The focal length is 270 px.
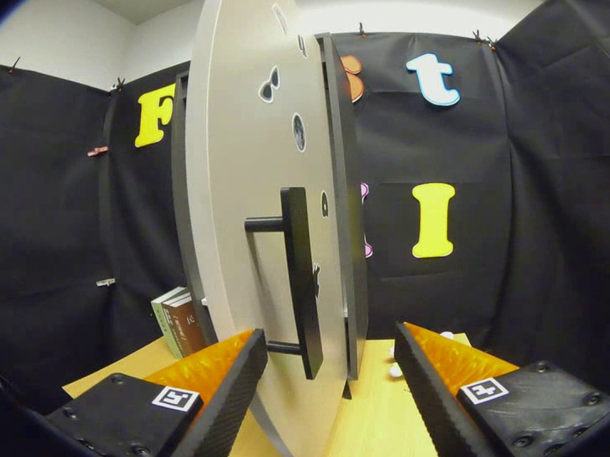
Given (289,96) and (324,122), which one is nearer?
(289,96)

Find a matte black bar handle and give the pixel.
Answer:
[299, 280]

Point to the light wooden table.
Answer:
(372, 438)

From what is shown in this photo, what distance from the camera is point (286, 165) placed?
249 mm

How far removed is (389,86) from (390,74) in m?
0.067

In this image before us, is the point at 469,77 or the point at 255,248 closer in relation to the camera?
the point at 255,248

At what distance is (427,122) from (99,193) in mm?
1496

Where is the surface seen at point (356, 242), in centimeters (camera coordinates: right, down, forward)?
(9.9, 3.2, 52.7)

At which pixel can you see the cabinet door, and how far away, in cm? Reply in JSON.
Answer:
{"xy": [242, 178], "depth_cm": 16.8}

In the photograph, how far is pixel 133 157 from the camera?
1066 mm

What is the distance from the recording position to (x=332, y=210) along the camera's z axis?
17.50 inches

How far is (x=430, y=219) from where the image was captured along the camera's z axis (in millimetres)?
939

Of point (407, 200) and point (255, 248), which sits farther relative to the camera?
point (407, 200)

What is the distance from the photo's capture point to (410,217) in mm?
949

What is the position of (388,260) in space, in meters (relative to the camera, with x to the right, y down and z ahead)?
(0.310, 0.139, 0.986)

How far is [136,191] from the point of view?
1088 mm

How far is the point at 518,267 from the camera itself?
2.796 ft

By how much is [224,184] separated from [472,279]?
1.110 metres

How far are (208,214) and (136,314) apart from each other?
1410mm

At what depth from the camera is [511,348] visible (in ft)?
2.833
